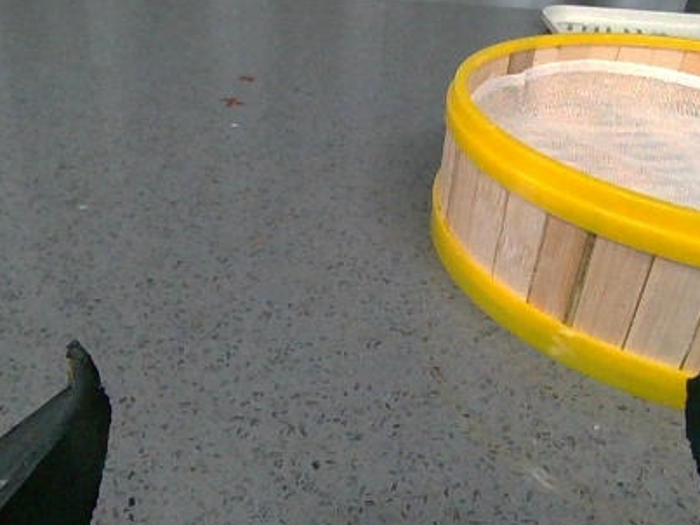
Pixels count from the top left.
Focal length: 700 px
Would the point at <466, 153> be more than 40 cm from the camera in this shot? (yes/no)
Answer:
No
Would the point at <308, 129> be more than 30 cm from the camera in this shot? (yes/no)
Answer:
Yes
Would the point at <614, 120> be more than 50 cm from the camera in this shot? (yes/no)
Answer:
No
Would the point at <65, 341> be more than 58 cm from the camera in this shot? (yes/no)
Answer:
No
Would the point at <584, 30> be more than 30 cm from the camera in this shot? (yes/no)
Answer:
Yes
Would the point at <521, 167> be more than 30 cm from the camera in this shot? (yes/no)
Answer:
No
